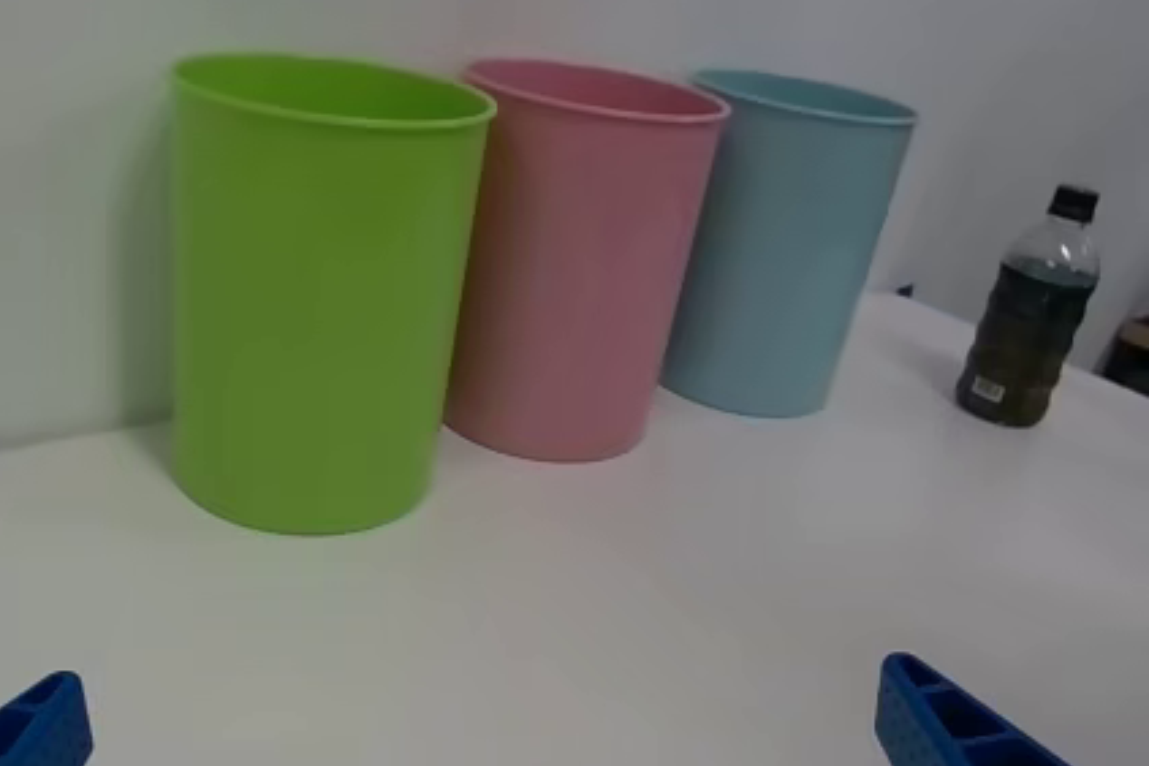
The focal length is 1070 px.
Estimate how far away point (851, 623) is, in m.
0.535
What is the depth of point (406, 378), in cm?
52.6
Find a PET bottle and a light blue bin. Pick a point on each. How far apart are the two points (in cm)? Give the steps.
PET bottle: pixel (1033, 311), depth ≈ 75.1 cm
Light blue bin: pixel (783, 240), depth ≈ 68.0 cm
Offset across the image ≈ 20.1 cm
Depth offset = 75.1 − 68.0 = 7.1 cm
Distance = √(offset across the image² + depth offset²) = √(20.1² + 7.1²) = 21.3 cm
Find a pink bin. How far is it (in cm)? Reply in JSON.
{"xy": [579, 259], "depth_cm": 58.1}
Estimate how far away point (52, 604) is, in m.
0.467
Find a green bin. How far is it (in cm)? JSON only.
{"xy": [321, 289], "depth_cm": 48.5}
